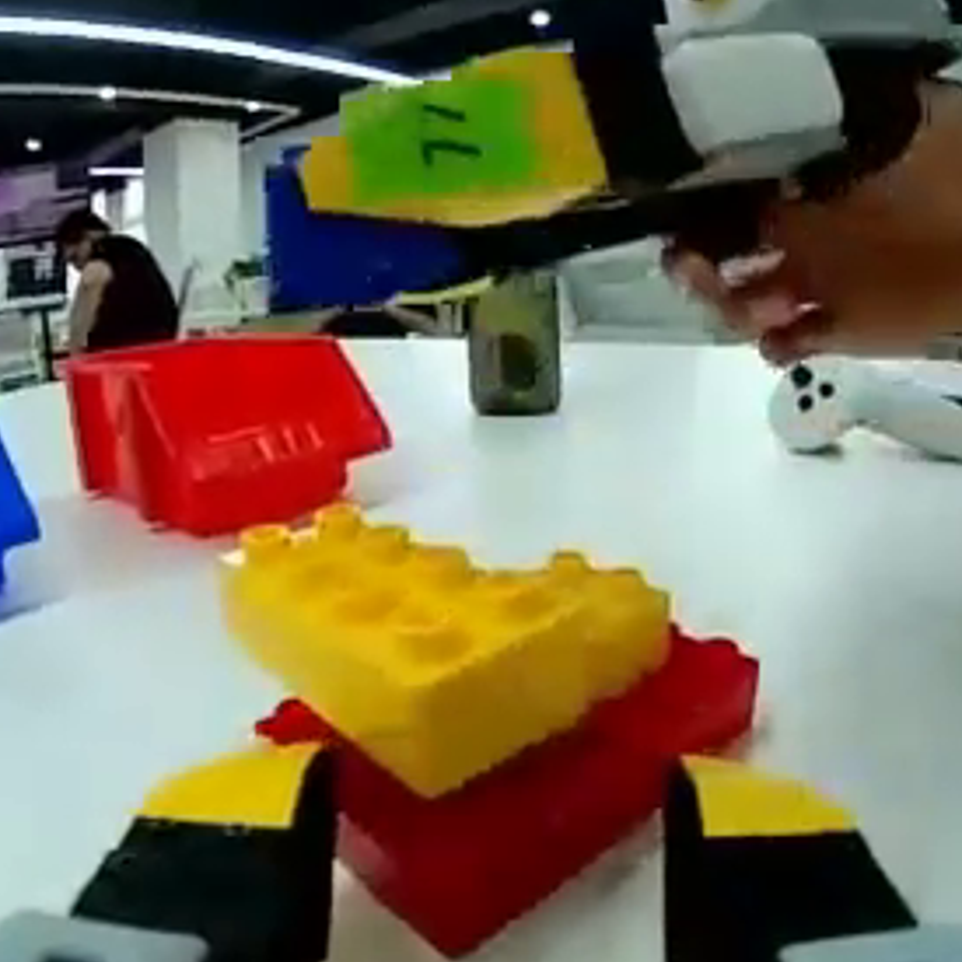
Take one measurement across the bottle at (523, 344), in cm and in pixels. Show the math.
Actual size ≈ 6.6 cm
Endpoints: (470, 344), (557, 344)
Size in the image = 557 − 470 = 87 px
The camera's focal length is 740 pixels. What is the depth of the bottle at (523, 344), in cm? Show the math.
Depth = focal length × actual size / size in the image = 740 × 6.6 / 87 = 56.1 cm
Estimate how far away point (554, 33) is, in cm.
482.3
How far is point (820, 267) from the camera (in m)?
0.202
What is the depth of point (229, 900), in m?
0.067
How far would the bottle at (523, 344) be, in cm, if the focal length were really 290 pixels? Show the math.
Depth = focal length × actual size / size in the image = 290 × 6.6 / 87 = 22.0 cm
